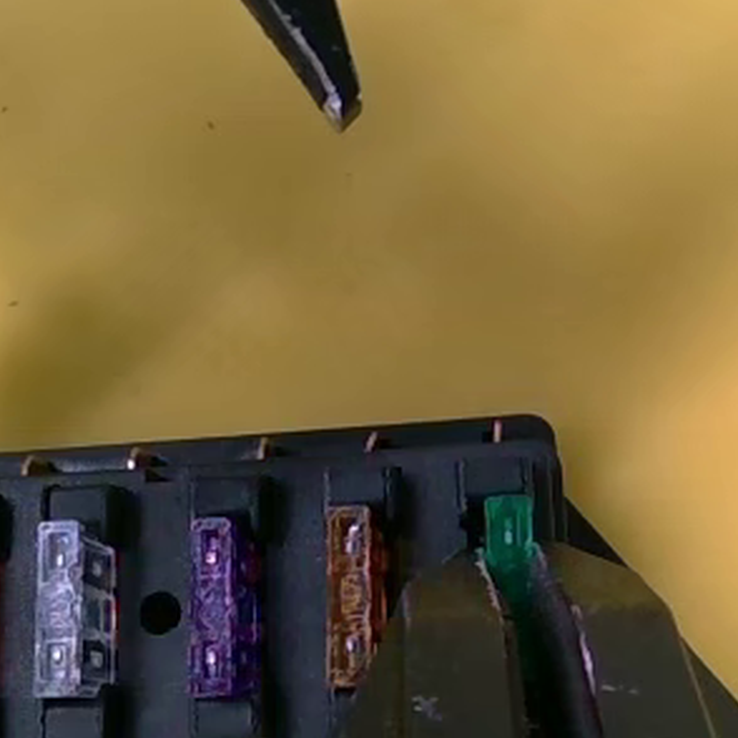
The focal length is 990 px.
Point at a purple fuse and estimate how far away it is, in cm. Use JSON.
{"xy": [224, 648], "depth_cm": 11.3}
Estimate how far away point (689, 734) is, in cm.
6.7
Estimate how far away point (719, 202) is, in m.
0.145
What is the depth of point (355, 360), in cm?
14.5
